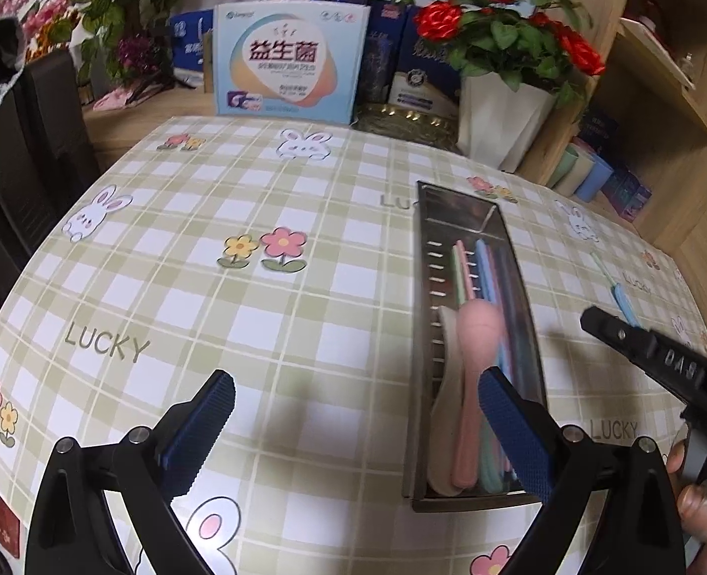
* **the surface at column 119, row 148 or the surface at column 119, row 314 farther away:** The surface at column 119, row 148
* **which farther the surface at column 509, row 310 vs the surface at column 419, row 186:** The surface at column 419, row 186
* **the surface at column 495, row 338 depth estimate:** 21.0 cm
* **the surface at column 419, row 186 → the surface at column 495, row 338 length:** 16.4 cm
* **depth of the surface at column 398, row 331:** 23.2 cm
